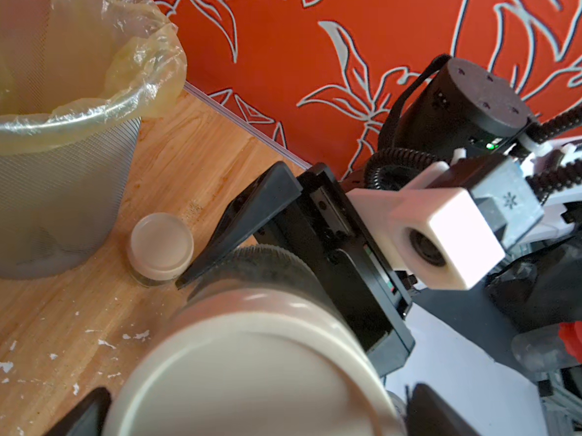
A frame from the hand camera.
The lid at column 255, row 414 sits 1.3 centimetres from the gripper's fingertips.
